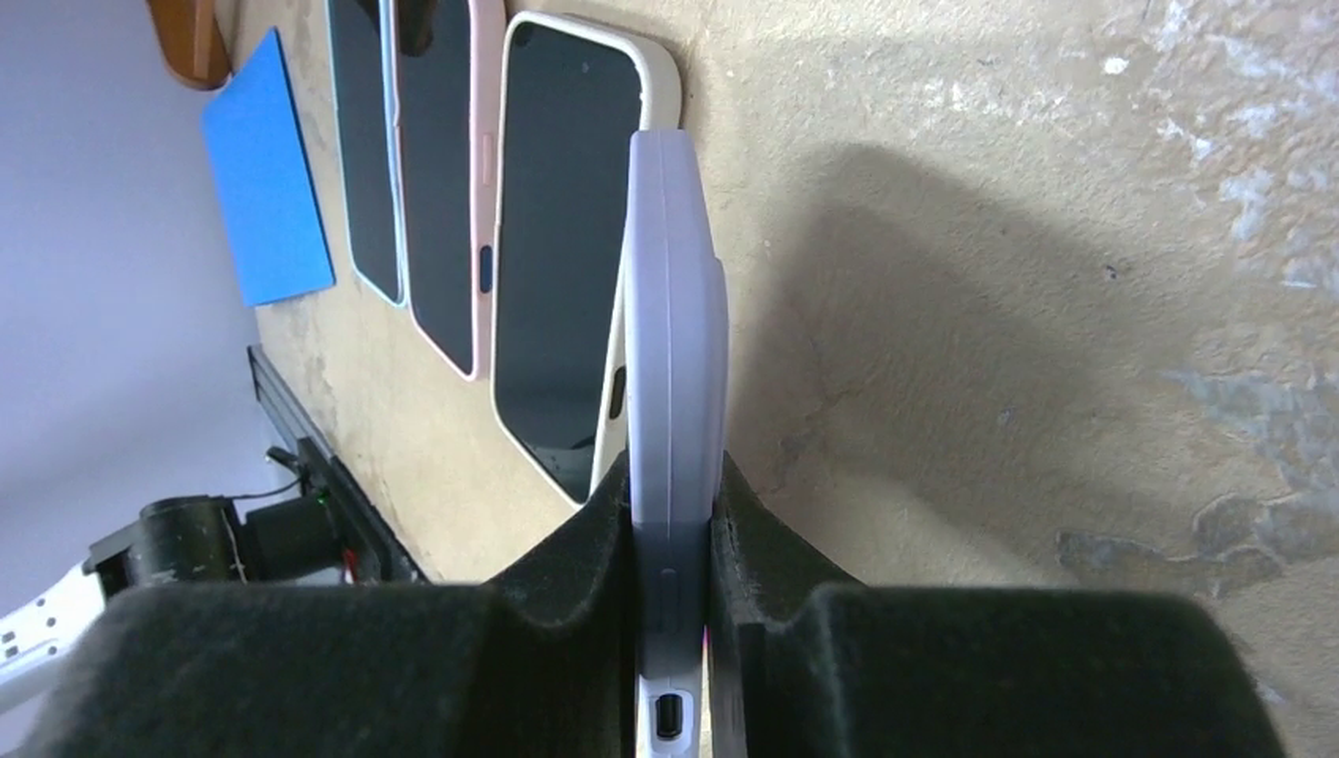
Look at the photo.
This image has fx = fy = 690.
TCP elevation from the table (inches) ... 1.5
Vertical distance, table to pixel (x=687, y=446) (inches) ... 2.8
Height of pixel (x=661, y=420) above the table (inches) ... 3.0
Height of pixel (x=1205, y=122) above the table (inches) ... 0.0
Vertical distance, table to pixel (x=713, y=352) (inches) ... 2.7
